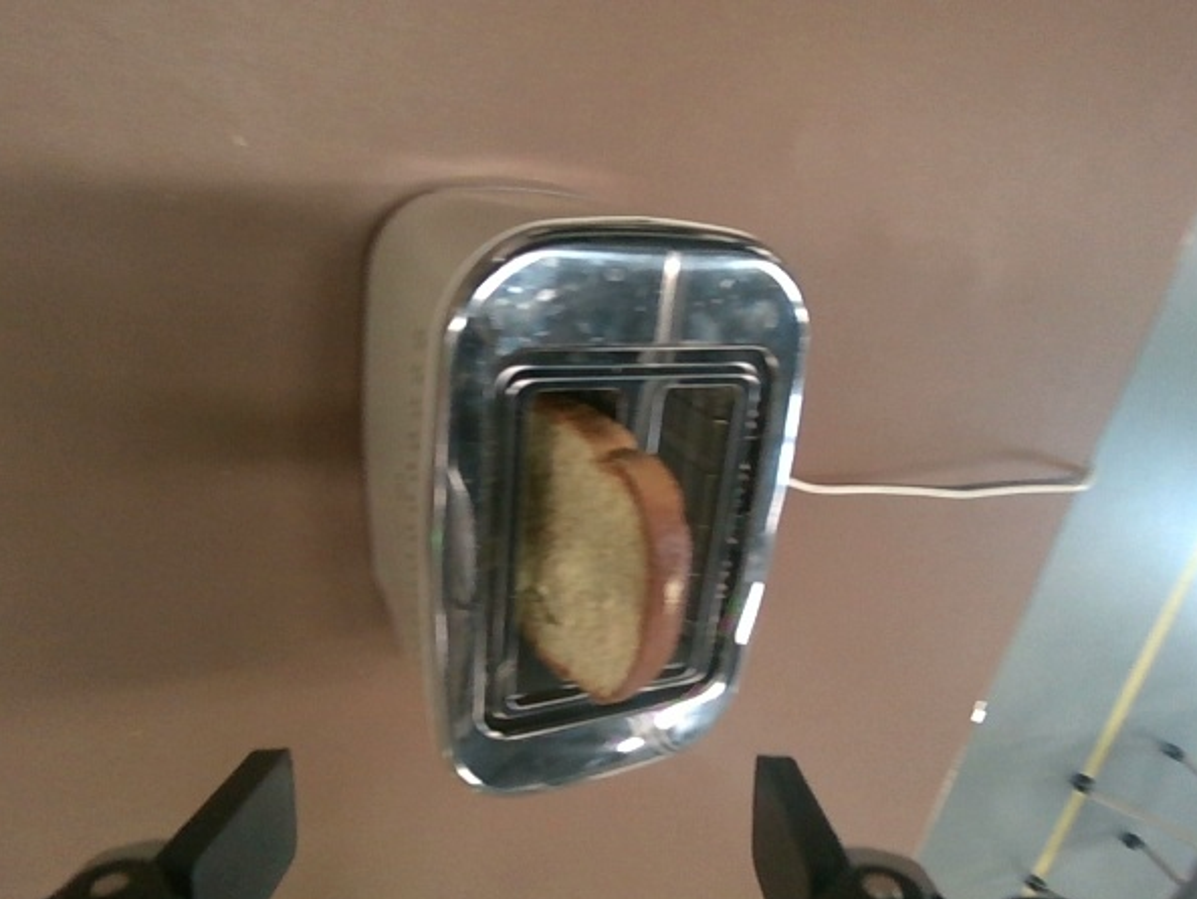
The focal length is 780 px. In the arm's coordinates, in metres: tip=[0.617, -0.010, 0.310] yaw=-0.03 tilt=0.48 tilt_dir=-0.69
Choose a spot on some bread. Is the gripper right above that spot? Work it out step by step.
Bread: pixel (604, 554)
Where the gripper would land: (340, 390)
Gap right in the picture ≈ 0.064 m
Gap up in the picture ≈ -0.013 m
Picture right, in the arm's axes = (cos(yaw), sin(yaw)) = (cos(-0.03), sin(-0.03)) = (1.000, -0.030)
Picture up, in the arm's axes = (-sin(yaw), cos(yaw)) = (0.030, 1.000)
Move = gap right × picture right + gap up × picture up = 0.064 × (1.000, -0.030) + (-0.013) × (0.030, 1.000) = (0.064, -0.015) m
New position = tip + move = (0.617, -0.010) + (0.064, -0.015) = (0.681, -0.025) m
Distance to move = √(0.064² + (-0.015)²) = 0.066 m
Lined up (within 0.02 m)? 0.066 ≥ 0.02, so no
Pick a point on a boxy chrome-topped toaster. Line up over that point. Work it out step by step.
Boxy chrome-topped toaster: pixel (509, 293)
Where the gripper would land: (340, 390)
Gap right in the picture ≈ 0.042 m
Gap up in the picture ≈ 0.076 m
Picture right, in the arm's axes = (cos(yaw), sin(yaw)) = (cos(-0.03), sin(-0.03)) = (1.000, -0.030)
Picture up, in the arm's axes = (-sin(yaw), cos(yaw)) = (0.030, 1.000)
Move = gap right × picture right + gap up × picture up = 0.042 × (1.000, -0.030) + 0.076 × (0.030, 1.000) = (0.044, 0.075) m
New position = tip + move = (0.617, -0.010) + (0.044, 0.075) = (0.661, 0.065) m
Distance to move = √(0.044² + 0.075²) = 0.087 m
Already lined up (within 0.02 m)? 0.087 ≥ 0.02, so no
